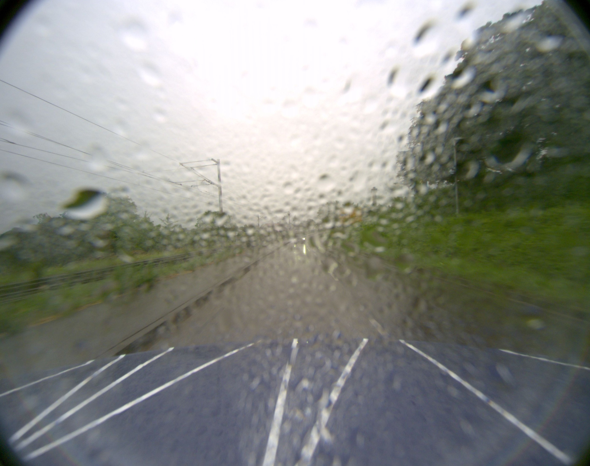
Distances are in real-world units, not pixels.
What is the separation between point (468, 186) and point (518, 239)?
46.5 feet

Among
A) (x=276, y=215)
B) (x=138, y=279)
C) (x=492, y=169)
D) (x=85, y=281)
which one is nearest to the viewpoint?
(x=138, y=279)

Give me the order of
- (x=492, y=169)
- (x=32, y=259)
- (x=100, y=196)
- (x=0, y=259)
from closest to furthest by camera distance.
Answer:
(x=492, y=169)
(x=0, y=259)
(x=32, y=259)
(x=100, y=196)

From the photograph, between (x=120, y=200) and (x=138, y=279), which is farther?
(x=120, y=200)

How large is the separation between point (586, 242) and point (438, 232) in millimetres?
4661

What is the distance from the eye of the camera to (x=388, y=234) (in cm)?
1575

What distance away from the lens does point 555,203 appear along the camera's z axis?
10.1 meters

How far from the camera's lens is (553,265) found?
4.70 m

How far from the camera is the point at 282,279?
7.48m

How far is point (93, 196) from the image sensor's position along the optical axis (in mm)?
53256

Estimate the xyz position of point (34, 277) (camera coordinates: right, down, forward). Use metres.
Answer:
(-13.97, 2.25, 11.08)

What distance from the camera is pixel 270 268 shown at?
985 centimetres

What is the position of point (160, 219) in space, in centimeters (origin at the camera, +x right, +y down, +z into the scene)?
(-2341, -281, 3586)

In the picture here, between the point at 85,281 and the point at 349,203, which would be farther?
the point at 349,203

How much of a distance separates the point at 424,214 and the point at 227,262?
1956 cm

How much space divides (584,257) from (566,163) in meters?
10.5

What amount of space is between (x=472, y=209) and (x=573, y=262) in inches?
535

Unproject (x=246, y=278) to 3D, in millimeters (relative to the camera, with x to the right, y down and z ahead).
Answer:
(-1864, 1619, 7837)

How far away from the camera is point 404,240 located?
11385 millimetres

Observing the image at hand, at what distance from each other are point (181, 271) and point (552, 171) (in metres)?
18.8

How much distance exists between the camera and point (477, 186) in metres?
17.6

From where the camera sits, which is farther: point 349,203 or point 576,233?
point 349,203

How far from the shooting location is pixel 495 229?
25.9 feet
